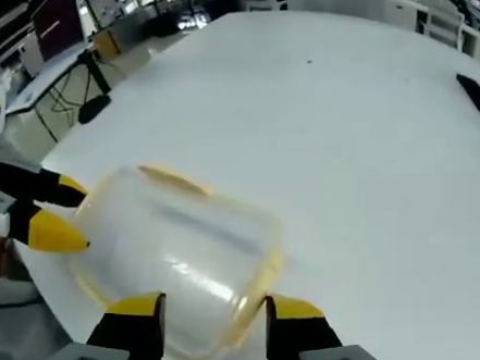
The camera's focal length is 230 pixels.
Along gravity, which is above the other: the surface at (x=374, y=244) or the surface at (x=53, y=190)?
The surface at (x=53, y=190)
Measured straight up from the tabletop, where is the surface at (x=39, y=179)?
Around 11.3 cm
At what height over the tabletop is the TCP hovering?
Around 6.3 cm
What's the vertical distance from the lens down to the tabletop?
Around 19.7 cm
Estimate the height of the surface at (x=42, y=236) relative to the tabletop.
Around 11.3 cm
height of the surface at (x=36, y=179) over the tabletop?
Around 11.5 cm
